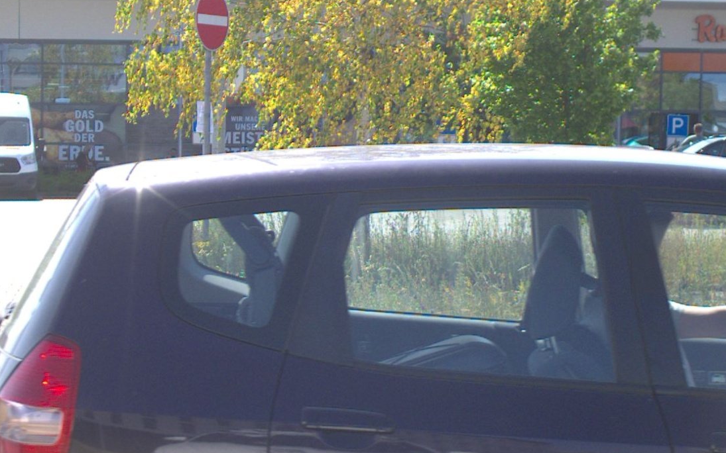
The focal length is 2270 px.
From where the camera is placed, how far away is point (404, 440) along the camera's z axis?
5.09 meters

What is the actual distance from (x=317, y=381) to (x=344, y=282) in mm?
247

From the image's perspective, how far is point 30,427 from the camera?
16.5 ft

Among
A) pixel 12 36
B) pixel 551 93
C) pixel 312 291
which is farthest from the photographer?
pixel 12 36

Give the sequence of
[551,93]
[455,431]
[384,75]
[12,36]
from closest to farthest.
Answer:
[455,431], [384,75], [551,93], [12,36]

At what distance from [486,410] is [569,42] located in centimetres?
2252

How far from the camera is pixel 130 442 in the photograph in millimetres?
5041

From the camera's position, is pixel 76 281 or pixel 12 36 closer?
pixel 76 281

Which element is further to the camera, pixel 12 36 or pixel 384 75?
pixel 12 36

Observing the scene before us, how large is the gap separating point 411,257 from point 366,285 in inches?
19.4

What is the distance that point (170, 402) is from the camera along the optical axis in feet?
16.7

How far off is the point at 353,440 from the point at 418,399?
199mm

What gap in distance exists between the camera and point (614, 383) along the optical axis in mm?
6412

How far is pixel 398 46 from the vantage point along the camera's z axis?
23278 mm

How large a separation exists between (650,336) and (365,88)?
16525 mm

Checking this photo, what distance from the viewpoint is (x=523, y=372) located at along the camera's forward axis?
660cm

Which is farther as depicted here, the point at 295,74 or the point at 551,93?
the point at 551,93

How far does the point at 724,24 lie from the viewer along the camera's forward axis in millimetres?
71049

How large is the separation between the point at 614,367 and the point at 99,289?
1483 mm

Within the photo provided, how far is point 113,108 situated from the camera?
68.4m

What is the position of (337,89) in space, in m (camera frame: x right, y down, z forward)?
(-0.26, -1.39, 23.06)

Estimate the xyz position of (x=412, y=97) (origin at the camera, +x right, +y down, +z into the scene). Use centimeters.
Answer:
(50, -129, 2303)

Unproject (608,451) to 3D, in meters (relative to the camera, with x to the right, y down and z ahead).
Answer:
(0.55, 0.50, 5.13)
